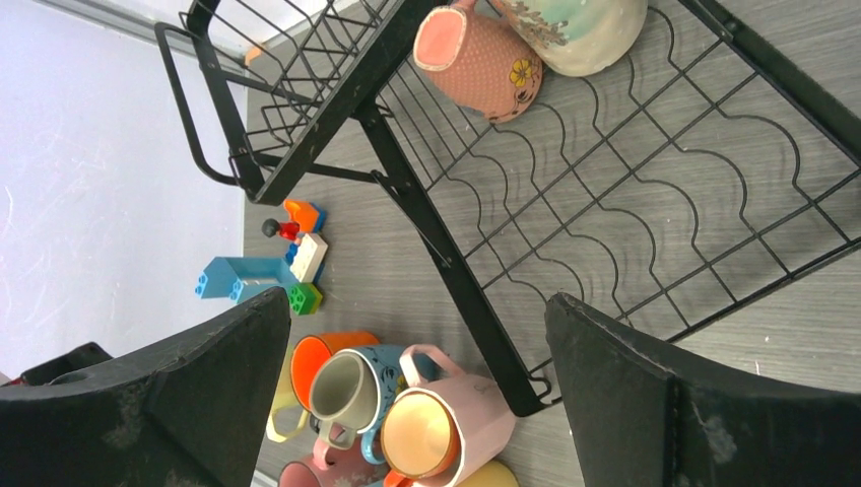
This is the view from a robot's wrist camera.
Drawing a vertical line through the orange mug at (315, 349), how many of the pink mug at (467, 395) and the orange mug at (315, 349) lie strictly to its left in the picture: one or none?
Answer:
none
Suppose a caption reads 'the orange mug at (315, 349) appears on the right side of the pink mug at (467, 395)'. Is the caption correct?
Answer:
no
